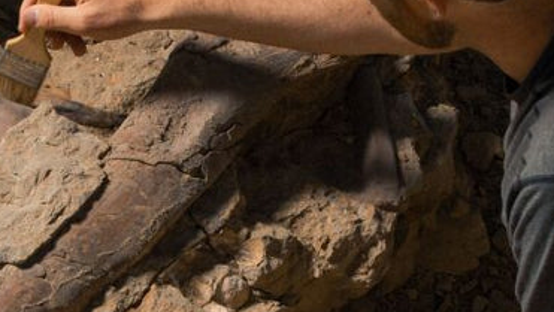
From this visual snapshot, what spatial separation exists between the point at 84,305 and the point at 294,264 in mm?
530

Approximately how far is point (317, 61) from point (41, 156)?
706mm

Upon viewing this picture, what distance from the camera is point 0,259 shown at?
8.64 feet

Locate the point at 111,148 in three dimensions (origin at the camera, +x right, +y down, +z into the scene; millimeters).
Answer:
(-390, -18, 2796)

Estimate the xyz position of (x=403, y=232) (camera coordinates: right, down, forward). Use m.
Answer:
(0.34, 0.21, 3.26)

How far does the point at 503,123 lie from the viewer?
3664mm

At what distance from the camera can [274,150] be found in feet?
10.1

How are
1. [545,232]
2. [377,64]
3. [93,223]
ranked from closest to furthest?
[545,232]
[93,223]
[377,64]

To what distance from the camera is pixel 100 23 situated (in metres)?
2.76

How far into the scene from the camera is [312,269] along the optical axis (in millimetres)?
2924

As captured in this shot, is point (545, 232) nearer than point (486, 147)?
Yes

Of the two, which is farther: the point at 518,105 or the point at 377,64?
the point at 377,64

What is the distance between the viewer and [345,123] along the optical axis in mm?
3155

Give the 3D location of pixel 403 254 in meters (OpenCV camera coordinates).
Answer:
(0.35, 0.27, 3.30)

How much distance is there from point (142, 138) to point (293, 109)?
0.44 m

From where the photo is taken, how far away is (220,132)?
2.83 m

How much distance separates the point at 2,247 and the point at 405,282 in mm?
1258

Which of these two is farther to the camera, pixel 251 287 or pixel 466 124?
pixel 466 124

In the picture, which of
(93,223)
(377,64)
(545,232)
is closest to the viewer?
(545,232)

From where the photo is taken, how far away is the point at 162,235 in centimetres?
273

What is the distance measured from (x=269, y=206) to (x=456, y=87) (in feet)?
3.10

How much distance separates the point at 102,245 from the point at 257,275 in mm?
380

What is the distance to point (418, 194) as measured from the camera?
316cm
